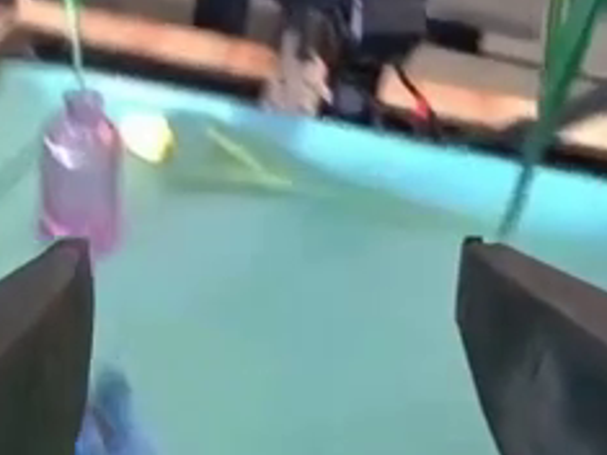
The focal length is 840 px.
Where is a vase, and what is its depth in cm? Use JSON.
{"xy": [81, 158], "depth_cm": 61.4}
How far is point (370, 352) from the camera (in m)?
0.594
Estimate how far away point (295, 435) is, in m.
0.528
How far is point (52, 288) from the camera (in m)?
0.089
